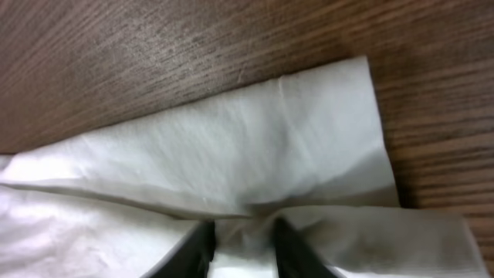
1. Forward gap along the gripper's axis between gripper tips and the white cloth located at 272,147? Tell me briefly.
About 0.4 inches.
2. Whether the white cloth located at 272,147 is to the gripper's right. Yes or no?
Yes.
3. I'm the arm. In my wrist camera, how far is the white cloth located at 272,147 above or below where I'm pointing? Tell me briefly.
Move 1.2 inches up.
